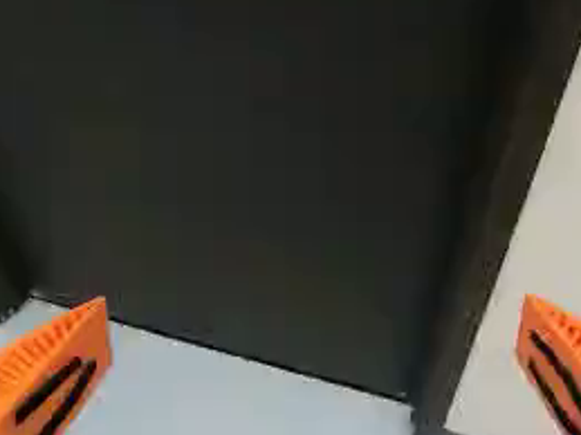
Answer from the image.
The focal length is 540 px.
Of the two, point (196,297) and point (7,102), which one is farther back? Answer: Point (196,297).
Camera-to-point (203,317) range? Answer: 107.0 cm.
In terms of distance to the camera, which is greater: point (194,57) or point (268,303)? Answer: Point (268,303).
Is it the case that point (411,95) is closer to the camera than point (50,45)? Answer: Yes.
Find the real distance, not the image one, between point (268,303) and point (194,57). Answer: 47.3 cm.
